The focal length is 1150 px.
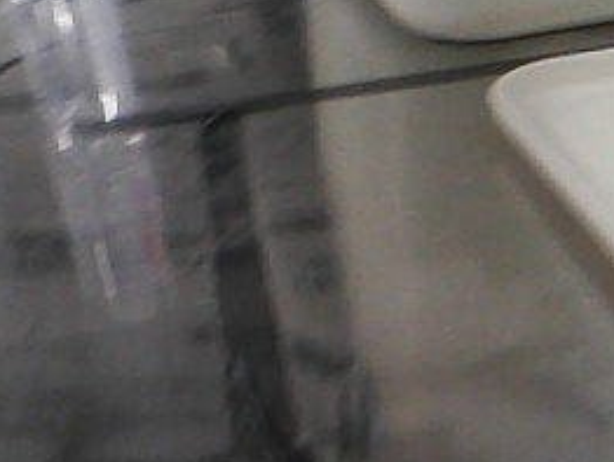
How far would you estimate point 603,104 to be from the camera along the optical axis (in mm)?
419

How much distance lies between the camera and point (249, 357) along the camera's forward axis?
30.3 centimetres

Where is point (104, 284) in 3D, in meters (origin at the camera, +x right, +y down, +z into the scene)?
(-0.061, 0.016, 0.349)

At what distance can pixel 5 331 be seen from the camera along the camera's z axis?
32.9cm

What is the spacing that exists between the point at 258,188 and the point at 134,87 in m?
0.137

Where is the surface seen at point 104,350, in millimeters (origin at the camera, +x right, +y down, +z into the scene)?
(-55, 33, 315)

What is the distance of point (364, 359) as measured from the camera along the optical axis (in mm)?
295

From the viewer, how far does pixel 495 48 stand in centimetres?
50.6

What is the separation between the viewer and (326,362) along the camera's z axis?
296 millimetres

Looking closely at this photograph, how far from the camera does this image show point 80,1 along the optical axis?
26.25 inches

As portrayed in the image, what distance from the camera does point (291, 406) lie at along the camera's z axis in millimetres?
280

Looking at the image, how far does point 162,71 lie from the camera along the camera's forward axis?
1.749 ft

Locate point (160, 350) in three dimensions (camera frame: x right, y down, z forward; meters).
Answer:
(-0.039, 0.032, 0.310)

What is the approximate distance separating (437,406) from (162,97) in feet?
0.873

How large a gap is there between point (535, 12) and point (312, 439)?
284 mm

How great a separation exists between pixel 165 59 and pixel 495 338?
0.296m

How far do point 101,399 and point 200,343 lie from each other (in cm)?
3.3

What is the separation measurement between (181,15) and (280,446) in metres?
0.394
